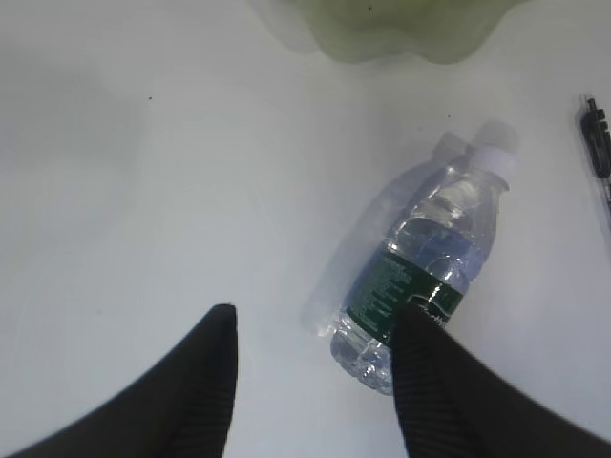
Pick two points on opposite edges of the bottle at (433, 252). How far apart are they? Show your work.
Real size ≈ 17.6 cm
Edge pixels: (353, 375), (501, 150)
Size in pixels = √((501 - 353)² + (375 - 150)²) = 269 px
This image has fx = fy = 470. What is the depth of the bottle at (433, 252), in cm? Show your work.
Depth = focal length · real size / size in pixels = 470 · 17.6 / 269 = 30.8 cm
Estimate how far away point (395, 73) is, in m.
0.346
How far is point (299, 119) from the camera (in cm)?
34.8
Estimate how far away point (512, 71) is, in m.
0.347
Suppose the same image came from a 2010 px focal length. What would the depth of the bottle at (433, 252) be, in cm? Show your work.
Depth = focal length · real size / size in pixels = 2010 · 17.6 / 269 = 131.5 cm
